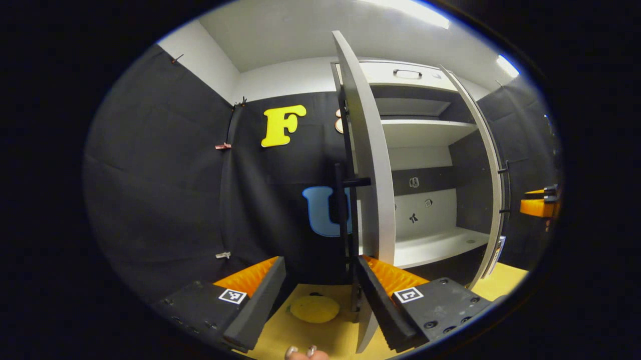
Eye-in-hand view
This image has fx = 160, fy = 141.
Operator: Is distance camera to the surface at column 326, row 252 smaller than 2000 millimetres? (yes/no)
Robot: yes
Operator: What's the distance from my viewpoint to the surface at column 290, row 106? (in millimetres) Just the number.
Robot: 995
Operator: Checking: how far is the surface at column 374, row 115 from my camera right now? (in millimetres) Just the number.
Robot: 134
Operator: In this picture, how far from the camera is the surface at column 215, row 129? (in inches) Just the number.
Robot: 29.2
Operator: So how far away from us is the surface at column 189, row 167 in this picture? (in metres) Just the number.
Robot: 0.571
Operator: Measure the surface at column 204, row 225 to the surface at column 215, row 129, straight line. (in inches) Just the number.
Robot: 24.1
